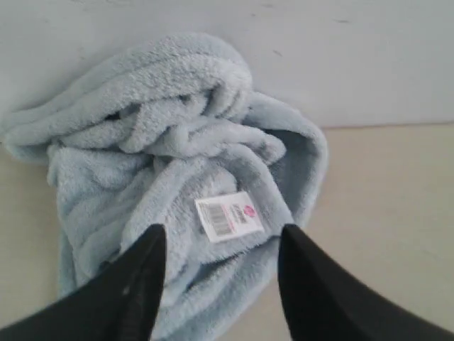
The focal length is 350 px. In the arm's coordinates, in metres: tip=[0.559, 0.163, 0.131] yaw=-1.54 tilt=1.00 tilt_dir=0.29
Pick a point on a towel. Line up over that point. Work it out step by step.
Towel: at (166, 127)
Spot straight below the gripper: (296, 317)
Offset right in the picture ≈ -0.060 m
Offset up in the picture ≈ 0.105 m
Picture right, in the arm's axes = (cos(yaw), sin(yaw)) = (cos(-1.54), sin(-1.54)) = (0.031, -1.000)
Picture up, in the arm's axes = (-sin(yaw), cos(yaw)) = (1.000, 0.031)
Move = offset right · picture right + offset up · picture up = -0.060 · (0.031, -1.000) + 0.105 · (1.000, 0.031) = (0.103, 0.063) m
Target = tip + move = (0.559, 0.163) + (0.103, 0.063) = (0.662, 0.226) m
Distance to move = √(0.103² + 0.063²) = 0.121 m
Already lined up (within 0.02 m)? 0.121 ≥ 0.02, so no
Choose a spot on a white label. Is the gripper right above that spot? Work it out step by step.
White label: at (229, 217)
Spot straight below the gripper: (296, 317)
Offset right in the picture ≈ -0.030 m
Offset up in the picture ≈ 0.055 m
Picture right, in the arm's axes = (cos(yaw), sin(yaw)) = (cos(-1.54), sin(-1.54)) = (0.031, -1.000)
Picture up, in the arm's axes = (-sin(yaw), cos(yaw)) = (1.000, 0.031)
Move = offset right · picture right + offset up · picture up = -0.030 · (0.031, -1.000) + 0.055 · (1.000, 0.031) = (0.054, 0.032) m
Target = tip + move = (0.559, 0.163) + (0.054, 0.032) = (0.613, 0.195) m
Distance to move = √(0.054² + 0.032²) = 0.063 m
Lined up (within 0.02 m)? 0.063 ≥ 0.02, so no
